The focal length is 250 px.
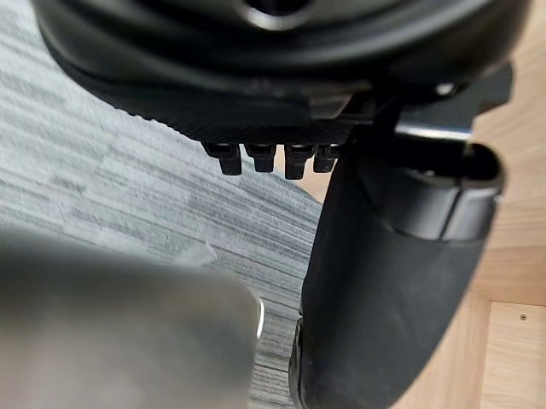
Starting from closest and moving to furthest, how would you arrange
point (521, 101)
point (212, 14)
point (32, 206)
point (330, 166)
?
point (212, 14) → point (330, 166) → point (521, 101) → point (32, 206)

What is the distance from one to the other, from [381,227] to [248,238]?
1.581 ft

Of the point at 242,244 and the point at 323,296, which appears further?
the point at 242,244

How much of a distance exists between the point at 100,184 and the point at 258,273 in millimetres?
321

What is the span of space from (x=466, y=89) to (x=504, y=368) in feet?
2.45

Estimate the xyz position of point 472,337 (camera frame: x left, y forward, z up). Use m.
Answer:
(-0.432, 0.582, -0.278)

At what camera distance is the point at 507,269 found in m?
0.43

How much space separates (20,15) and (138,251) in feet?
1.49

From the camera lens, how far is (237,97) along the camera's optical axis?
4.9 cm

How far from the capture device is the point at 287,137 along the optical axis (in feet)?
0.25

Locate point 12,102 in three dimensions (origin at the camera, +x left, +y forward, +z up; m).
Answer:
(0.433, 0.394, 0.182)

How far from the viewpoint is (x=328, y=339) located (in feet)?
0.20

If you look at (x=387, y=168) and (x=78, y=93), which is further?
(x=78, y=93)

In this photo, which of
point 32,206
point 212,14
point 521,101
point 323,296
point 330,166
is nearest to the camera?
point 212,14

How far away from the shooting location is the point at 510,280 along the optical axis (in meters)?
0.46

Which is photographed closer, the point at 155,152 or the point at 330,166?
the point at 330,166

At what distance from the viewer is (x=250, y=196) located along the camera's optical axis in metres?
0.54

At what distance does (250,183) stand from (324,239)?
19.19 inches

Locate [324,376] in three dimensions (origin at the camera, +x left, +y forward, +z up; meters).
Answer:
(-0.010, 0.065, -0.041)

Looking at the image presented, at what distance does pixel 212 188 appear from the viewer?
50.6 centimetres

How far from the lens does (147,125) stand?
47.1cm

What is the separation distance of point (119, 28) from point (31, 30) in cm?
62.4

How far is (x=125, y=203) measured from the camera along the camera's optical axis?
0.44m
